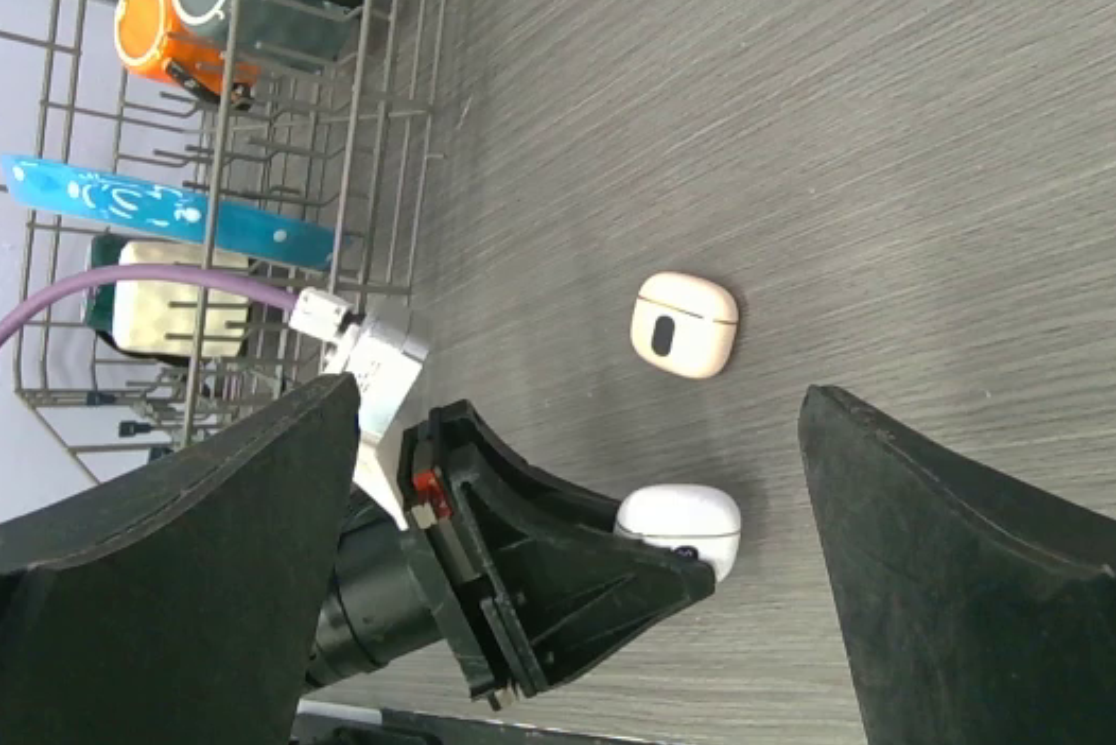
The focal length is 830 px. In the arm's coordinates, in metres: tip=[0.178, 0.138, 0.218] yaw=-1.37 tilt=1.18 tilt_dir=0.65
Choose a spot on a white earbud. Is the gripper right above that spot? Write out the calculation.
White earbud: pixel (688, 518)
Where the gripper would land: (1007, 409)
Offset right in the image ≈ -0.112 m
Offset up in the image ≈ -0.045 m
Image right, in the arm's axes = (cos(yaw), sin(yaw)) = (cos(-1.37), sin(-1.37)) = (0.199, -0.980)
Image up, in the arm's axes = (-sin(yaw), cos(yaw)) = (0.980, 0.199)
Move = offset right · image right + offset up · image up = -0.112 · (0.199, -0.980) + (-0.045) · (0.980, 0.199) = (-0.066, 0.101) m
Goal = tip + move = (0.178, 0.138) + (-0.066, 0.101) = (0.112, 0.239) m
Distance to move = √((-0.066)² + 0.101²) = 0.121 m
Lined up (within 0.02 m)? 0.121 ≥ 0.02, so no
